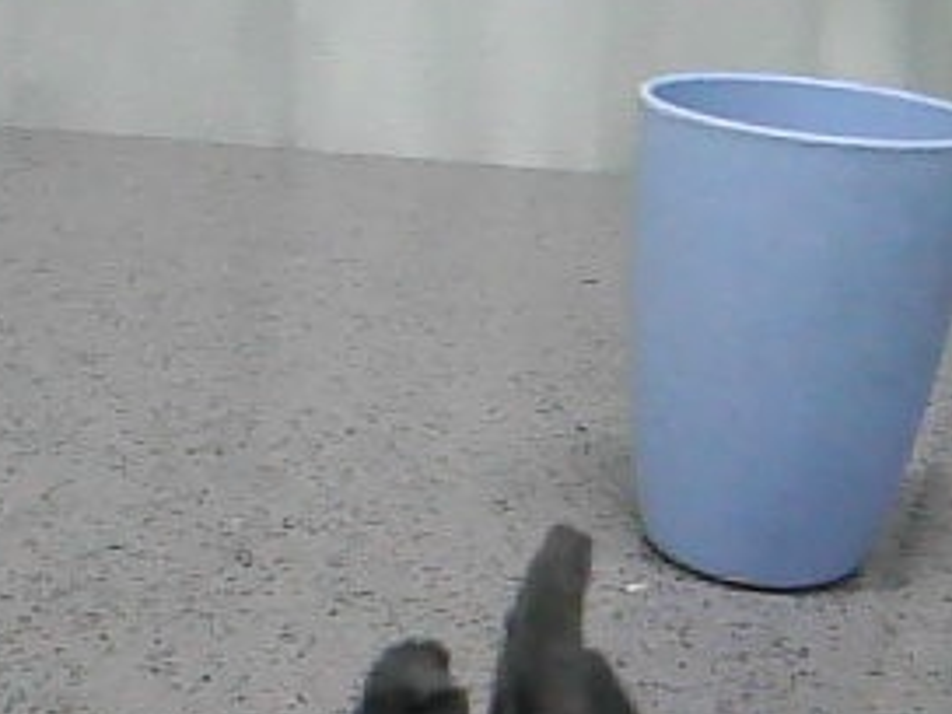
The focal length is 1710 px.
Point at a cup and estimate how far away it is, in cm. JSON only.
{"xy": [806, 218], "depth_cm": 34.4}
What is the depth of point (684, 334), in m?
0.370
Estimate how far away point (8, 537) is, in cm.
37.9
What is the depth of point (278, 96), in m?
0.774
